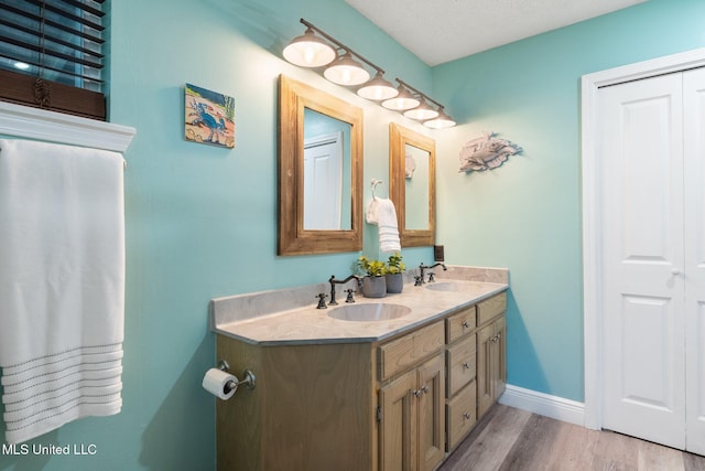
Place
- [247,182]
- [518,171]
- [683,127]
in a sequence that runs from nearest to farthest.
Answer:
[247,182]
[683,127]
[518,171]

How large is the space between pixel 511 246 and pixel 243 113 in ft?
6.09

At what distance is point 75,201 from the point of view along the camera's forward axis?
1.01 meters

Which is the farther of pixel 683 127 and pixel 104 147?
pixel 683 127

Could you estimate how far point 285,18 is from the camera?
1.69 meters

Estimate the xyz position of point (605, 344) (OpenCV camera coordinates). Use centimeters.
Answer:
(148, 64, 216)

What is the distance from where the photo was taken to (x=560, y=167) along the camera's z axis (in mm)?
2271

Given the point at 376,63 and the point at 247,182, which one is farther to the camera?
the point at 376,63

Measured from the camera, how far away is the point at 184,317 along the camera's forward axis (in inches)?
52.8

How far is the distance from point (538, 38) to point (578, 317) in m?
1.76

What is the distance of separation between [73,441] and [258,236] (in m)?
0.88

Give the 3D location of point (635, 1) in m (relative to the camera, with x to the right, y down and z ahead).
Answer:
(1.54, -1.27, 2.02)

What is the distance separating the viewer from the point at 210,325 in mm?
1415

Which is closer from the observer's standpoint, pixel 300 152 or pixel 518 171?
pixel 300 152

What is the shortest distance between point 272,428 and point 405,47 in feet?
7.77

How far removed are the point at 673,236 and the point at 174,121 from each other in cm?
244

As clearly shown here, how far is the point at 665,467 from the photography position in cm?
181

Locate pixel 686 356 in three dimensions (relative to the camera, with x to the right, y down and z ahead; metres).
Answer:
(1.75, 0.63, 1.93)

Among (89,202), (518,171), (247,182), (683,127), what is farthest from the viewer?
(518,171)

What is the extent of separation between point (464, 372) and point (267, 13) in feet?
6.34

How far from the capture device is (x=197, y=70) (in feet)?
4.52

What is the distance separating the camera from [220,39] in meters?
1.45

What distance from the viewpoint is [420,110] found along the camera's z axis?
7.80 ft
